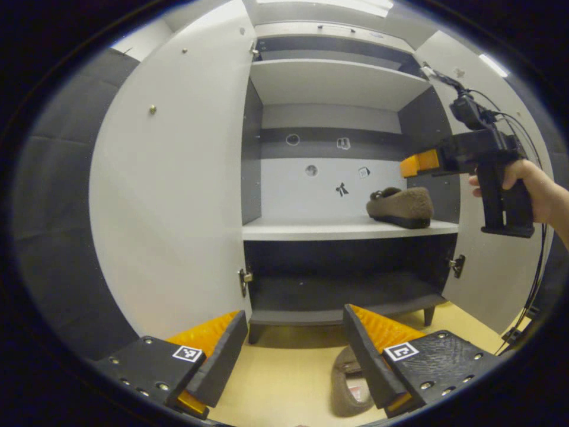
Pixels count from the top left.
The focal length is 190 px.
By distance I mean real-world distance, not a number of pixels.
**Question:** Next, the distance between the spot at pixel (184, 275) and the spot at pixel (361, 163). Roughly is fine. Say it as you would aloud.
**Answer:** Sixty-seven centimetres.

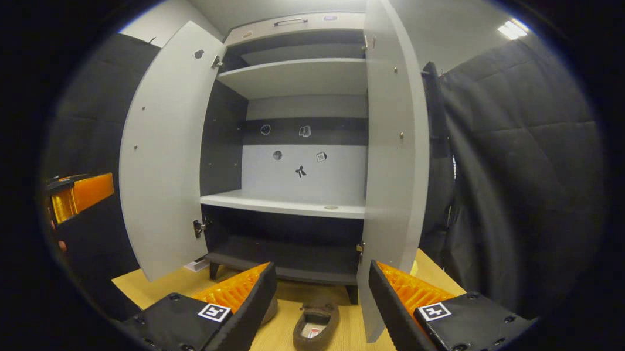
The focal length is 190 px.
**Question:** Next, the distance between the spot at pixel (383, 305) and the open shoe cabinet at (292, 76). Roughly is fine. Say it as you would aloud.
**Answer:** Sixty-five centimetres.

